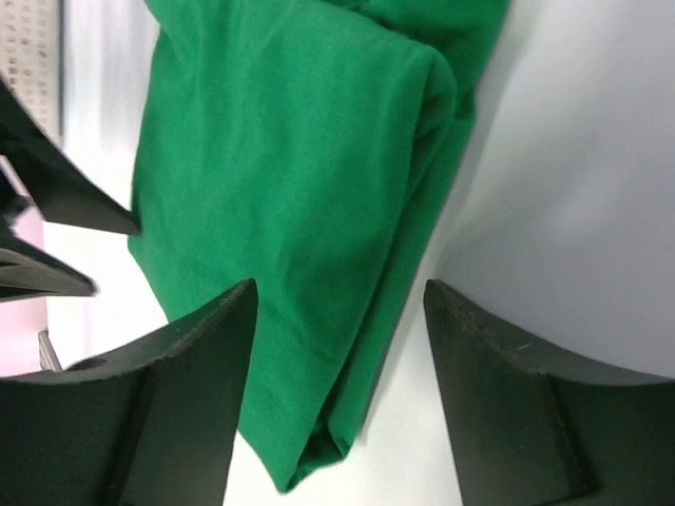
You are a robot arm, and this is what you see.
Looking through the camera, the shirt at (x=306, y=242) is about 149 millimetres away.
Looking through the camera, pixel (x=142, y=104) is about 311 millimetres away.
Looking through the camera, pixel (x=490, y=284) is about 133 millimetres away.
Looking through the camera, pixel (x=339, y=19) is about 136 millimetres away.
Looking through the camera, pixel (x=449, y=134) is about 127 millimetres away.
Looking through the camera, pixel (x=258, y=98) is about 165 millimetres away.
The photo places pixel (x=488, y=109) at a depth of 129 millimetres.
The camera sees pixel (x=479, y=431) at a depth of 93 millimetres.
